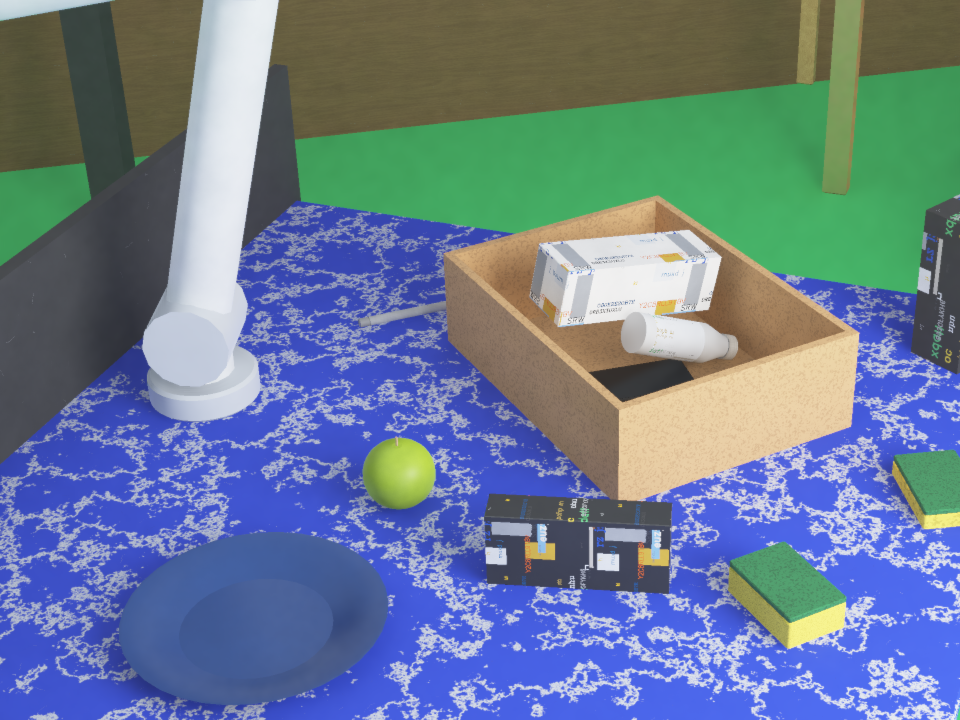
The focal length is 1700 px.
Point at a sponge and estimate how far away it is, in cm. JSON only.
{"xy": [786, 594], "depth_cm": 157.7}
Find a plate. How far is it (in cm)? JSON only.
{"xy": [253, 618], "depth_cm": 162.9}
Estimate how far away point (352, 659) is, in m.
1.549
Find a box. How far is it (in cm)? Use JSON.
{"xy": [623, 277], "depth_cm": 191.0}
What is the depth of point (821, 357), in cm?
180.9
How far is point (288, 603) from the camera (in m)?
1.647
